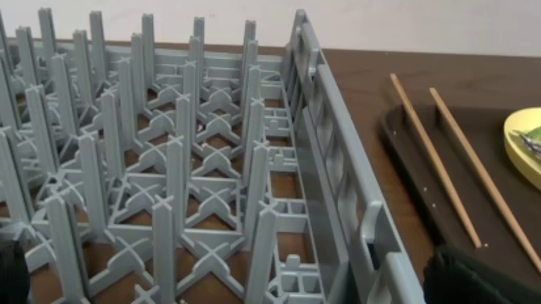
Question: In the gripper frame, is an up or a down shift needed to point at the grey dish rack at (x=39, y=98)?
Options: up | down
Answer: down

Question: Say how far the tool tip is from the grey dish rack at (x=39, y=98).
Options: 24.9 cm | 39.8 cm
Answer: 24.9 cm

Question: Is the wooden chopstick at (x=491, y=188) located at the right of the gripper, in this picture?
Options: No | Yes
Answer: Yes

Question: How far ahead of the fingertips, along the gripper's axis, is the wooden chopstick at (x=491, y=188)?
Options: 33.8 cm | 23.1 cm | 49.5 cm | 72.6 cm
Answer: 23.1 cm

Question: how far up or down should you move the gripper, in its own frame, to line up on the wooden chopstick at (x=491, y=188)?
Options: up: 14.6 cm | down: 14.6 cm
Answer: down: 14.6 cm

